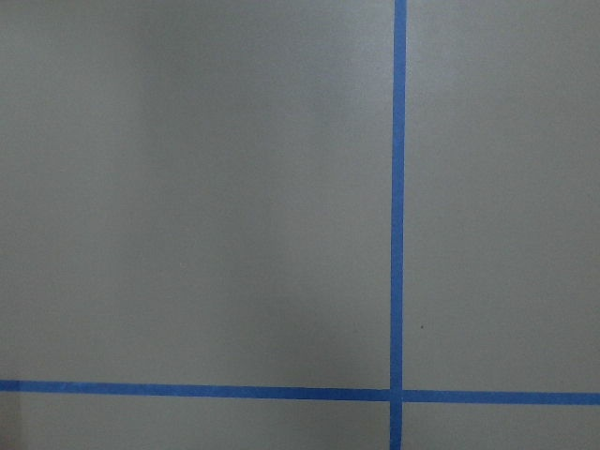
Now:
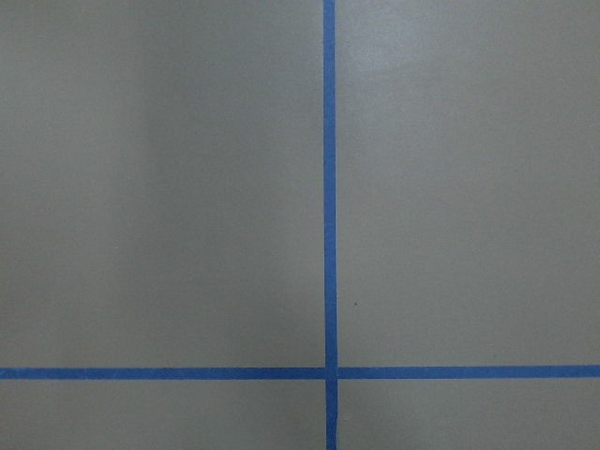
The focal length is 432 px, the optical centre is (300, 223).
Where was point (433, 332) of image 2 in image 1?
[500, 357]
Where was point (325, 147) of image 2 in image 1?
[394, 167]
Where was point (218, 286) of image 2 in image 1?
[283, 304]
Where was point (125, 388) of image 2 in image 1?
[187, 404]
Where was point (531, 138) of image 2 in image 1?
out of view
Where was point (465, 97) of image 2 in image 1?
[537, 119]
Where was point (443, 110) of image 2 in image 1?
[515, 132]
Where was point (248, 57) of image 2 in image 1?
[318, 75]
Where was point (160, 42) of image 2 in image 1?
[229, 58]
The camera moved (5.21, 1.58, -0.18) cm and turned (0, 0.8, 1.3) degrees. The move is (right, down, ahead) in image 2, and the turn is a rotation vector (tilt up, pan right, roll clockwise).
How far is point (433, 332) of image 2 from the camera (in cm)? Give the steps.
Match in image 1: (500, 357)
Lens distortion: small
Corrected for the turn = (500, 357) rotated by (0, -0.8, -1.3) degrees = (496, 352)
Parallax in x = 496 - 433 = 63 px
Pixels from centre = 496 - 300 = 196 px
Depth = (focal length · move right - pixels from centre · move ahead) / parallax = (432 · 5.21 - 196 · (-0.18)) / 63 = (2250.72 - (-35.28)) / 63 = 2286 / 63 = 36.3 cm
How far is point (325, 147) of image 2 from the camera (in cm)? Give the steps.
Match in image 1: (394, 167)
Lens distortion: small
Corrected for the turn = (394, 167) rotated by (0, -0.8, -1.3) degrees = (386, 165)
Parallax in x = 386 - 325 = 61 px
Pixels from centre = 386 - 300 = 86 px
Depth = (focal length · move right - pixels from centre · move ahead) / parallax = (432 · 5.21 - 86 · (-0.18)) / 61 = (2250.72 - (-15.48)) / 61 = 2266.2 / 61 = 37.2 cm
